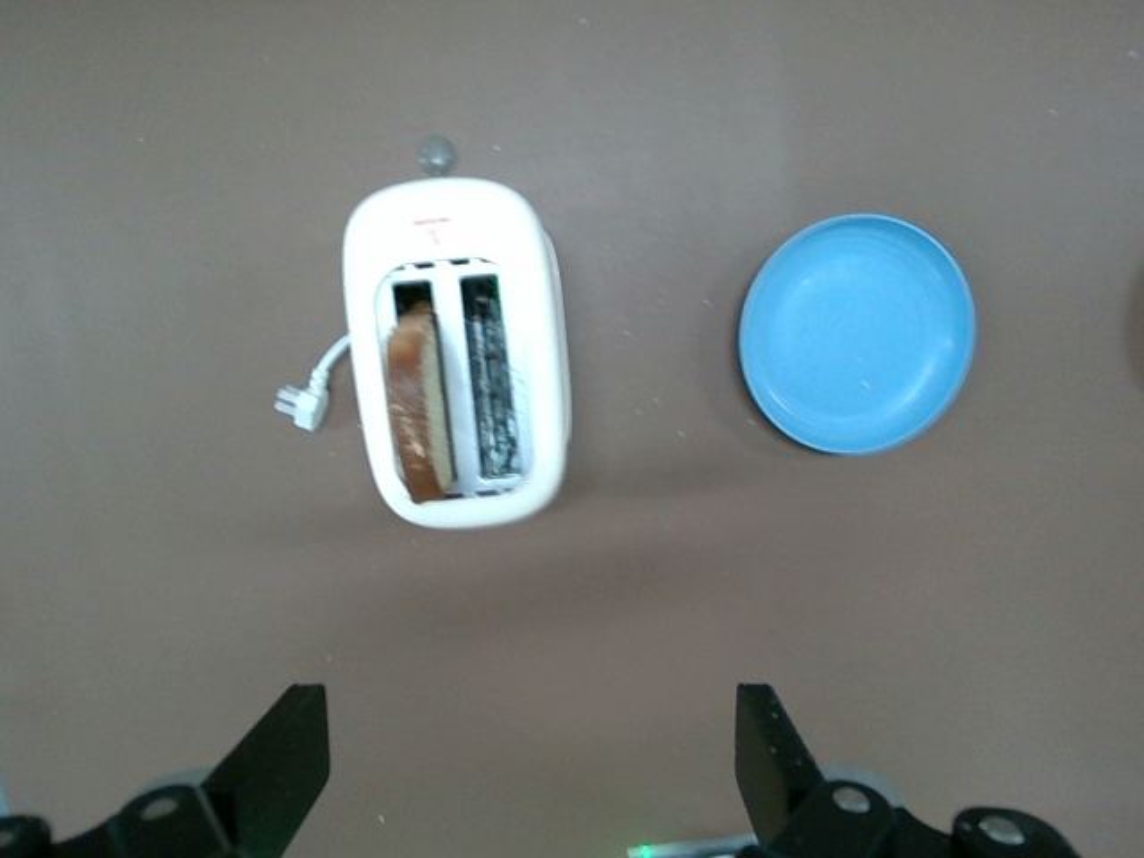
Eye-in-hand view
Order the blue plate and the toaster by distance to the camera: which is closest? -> Looks like the toaster.
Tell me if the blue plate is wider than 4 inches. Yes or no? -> yes
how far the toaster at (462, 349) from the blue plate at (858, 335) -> 13.9 inches
